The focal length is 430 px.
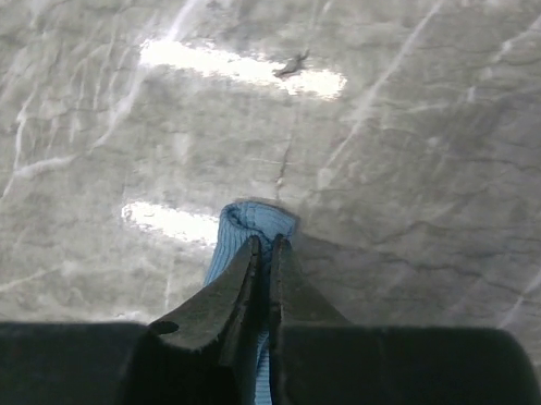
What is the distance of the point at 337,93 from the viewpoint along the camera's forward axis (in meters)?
0.140

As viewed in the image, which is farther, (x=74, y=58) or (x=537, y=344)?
(x=74, y=58)

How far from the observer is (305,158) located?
14.7 centimetres

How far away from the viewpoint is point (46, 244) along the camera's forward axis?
183 millimetres

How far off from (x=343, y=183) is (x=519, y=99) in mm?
60

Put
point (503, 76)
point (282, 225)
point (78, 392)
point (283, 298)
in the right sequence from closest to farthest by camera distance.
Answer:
point (78, 392), point (283, 298), point (503, 76), point (282, 225)

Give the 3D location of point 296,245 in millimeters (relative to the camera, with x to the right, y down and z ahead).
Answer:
(9, 15, 154)

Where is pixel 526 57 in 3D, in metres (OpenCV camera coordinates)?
(0.076, -0.043, 0.124)

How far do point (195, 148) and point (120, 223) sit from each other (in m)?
0.045

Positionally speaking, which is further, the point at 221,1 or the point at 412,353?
the point at 221,1

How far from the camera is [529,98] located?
0.126 meters

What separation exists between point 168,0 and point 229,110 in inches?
1.72

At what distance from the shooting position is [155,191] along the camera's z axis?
0.540ft

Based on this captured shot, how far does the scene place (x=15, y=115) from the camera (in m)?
0.174

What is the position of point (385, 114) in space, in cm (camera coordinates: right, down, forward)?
(3.8, -2.9, 13.8)

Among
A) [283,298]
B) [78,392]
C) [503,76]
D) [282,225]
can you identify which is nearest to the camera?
[78,392]

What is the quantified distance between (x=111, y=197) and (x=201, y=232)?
4.0 centimetres

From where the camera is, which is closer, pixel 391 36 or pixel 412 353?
pixel 412 353

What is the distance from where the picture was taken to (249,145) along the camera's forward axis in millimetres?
151

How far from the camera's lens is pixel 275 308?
8.7cm

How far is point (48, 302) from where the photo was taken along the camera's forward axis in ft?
0.619

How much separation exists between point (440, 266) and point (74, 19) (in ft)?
0.522
